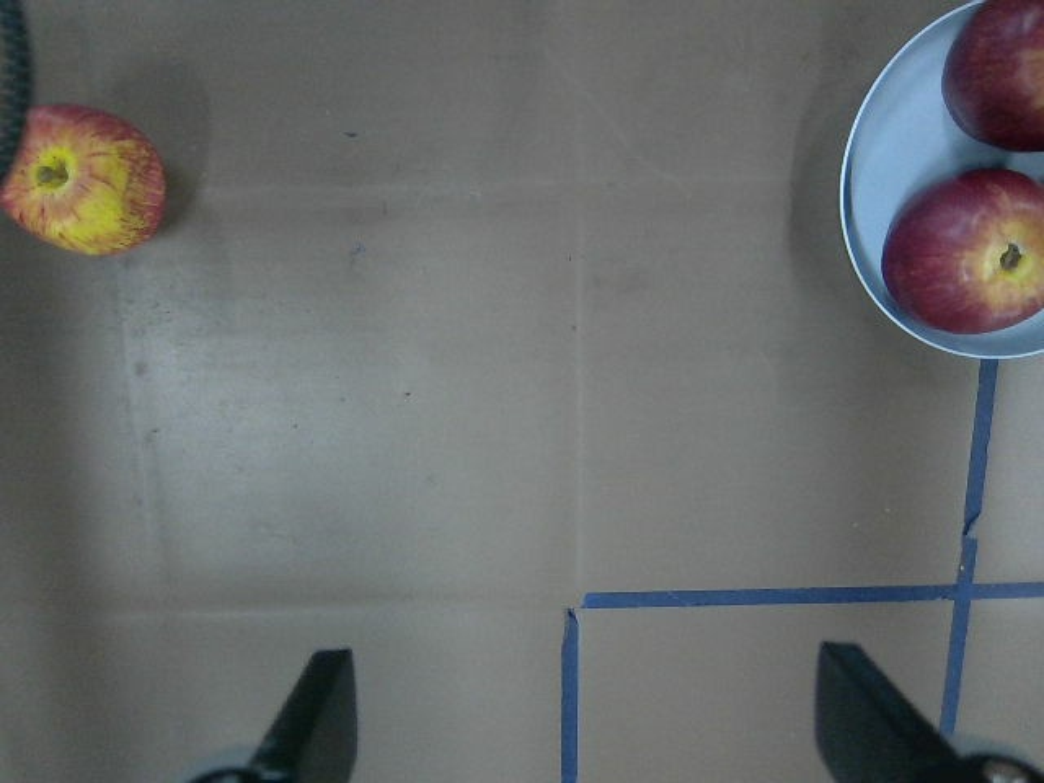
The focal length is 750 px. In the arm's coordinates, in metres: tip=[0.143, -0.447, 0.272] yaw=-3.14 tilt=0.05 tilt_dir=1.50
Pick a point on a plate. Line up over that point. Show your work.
Plate: pixel (907, 145)
Where the gripper would land: (550, 427)
Error right in the image: about 0.189 m
Error up in the image: about 0.150 m
Image right, in the arm's axes = (cos(yaw), sin(yaw)) = (cos(-3.14), sin(-3.14)) = (-1.000, -0.002)
Image up, in the arm's axes = (-sin(yaw), cos(yaw)) = (0.002, -1.000)
Move = error right * image right + error up * image up = 0.189 * (-1.000, -0.002) + 0.150 * (0.002, -1.000) = (-0.189, -0.150) m
Target = tip + move = (0.143, -0.447) + (-0.189, -0.150) = (-0.046, -0.597) m
Distance to move = sqrt((-0.189)^2 + (-0.150)^2) = 0.241 m
Lined up to begin with (within 0.02 m)? 0.241 >= 0.02, so no
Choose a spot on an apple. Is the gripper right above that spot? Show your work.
Apple: pixel (85, 188)
Where the gripper would land: (550, 427)
Error right in the image: about -0.211 m
Error up in the image: about 0.126 m
Image right, in the arm's axes = (cos(yaw), sin(yaw)) = (cos(-3.14), sin(-3.14)) = (-1.000, -0.002)
Image up, in the arm's axes = (-sin(yaw), cos(yaw)) = (0.002, -1.000)
Move = error right * image right + error up * image up = -0.211 * (-1.000, -0.002) + 0.126 * (0.002, -1.000) = (0.211, -0.126) m
Target = tip + move = (0.143, -0.447) + (0.211, -0.126) = (0.354, -0.573) m
Distance to move = sqrt(0.211^2 + (-0.126)^2) = 0.246 m
Lined up (within 0.02 m)? 0.246 >= 0.02, so no
